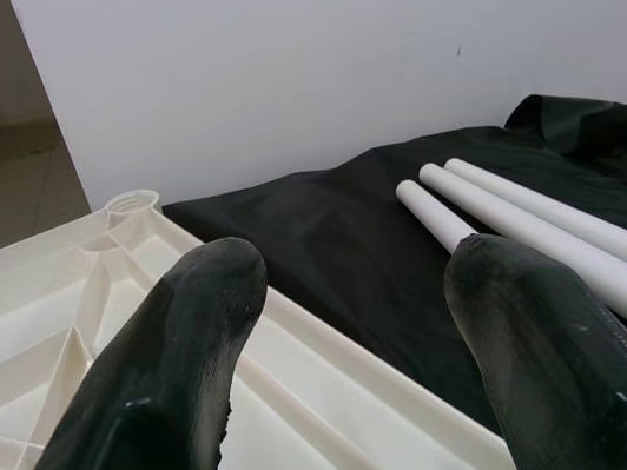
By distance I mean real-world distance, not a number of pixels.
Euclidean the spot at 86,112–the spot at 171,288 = 52.6 cm
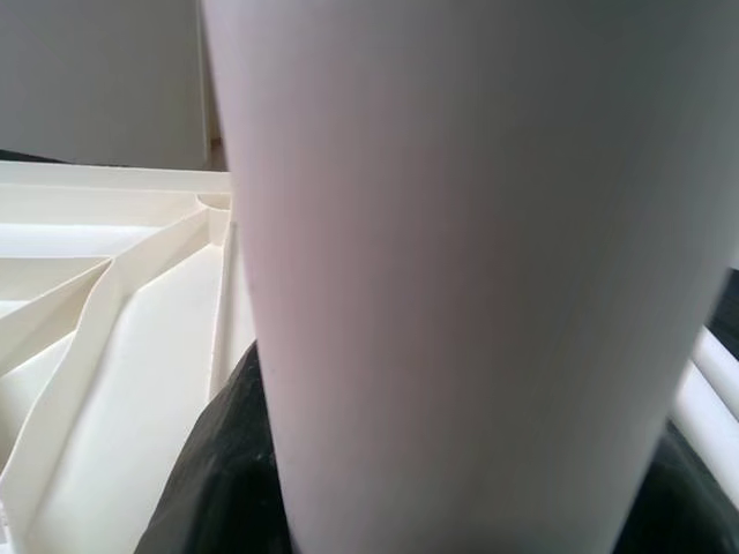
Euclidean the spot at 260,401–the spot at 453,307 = 3.1 cm
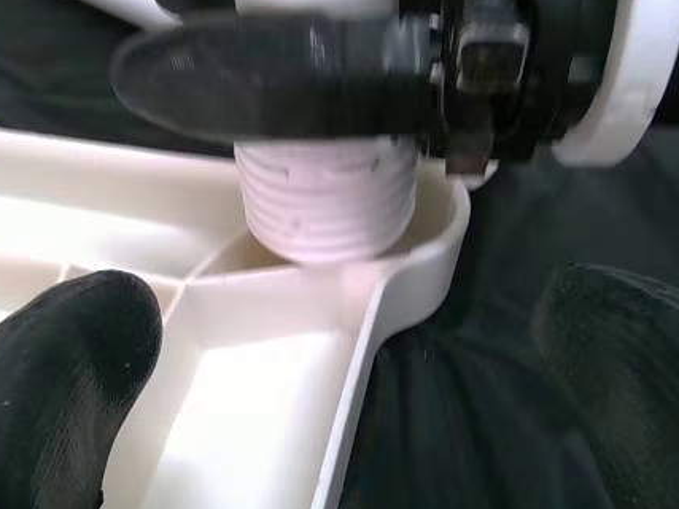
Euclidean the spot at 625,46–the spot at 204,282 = 10.2 cm
